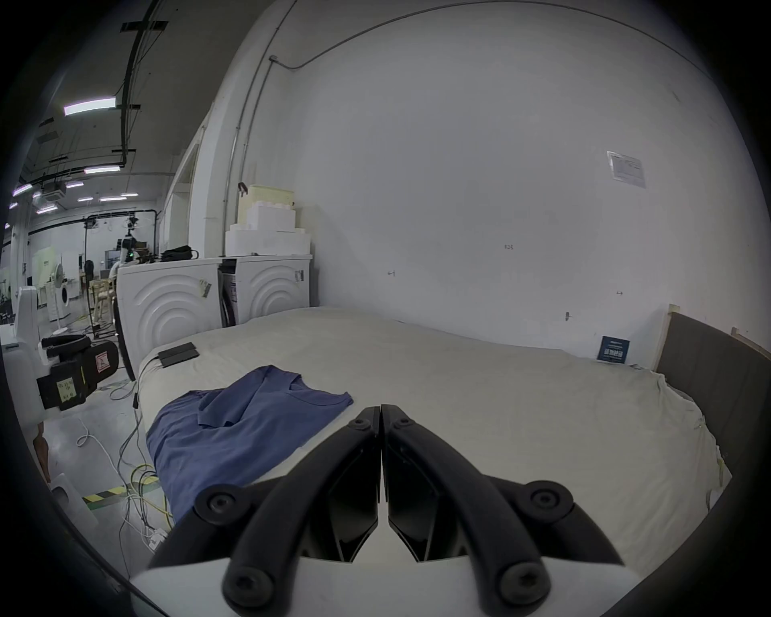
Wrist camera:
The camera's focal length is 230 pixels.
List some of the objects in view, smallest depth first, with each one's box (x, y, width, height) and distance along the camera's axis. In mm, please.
blue t-shirt: [147, 365, 206, 156], 335 mm
white foam box: [225, 229, 86, 28], 1068 mm
white foam box: [246, 204, 50, 28], 1157 mm
white washing machine: [222, 255, 90, 69], 1170 mm
yellow box: [237, 185, 57, 38], 1247 mm

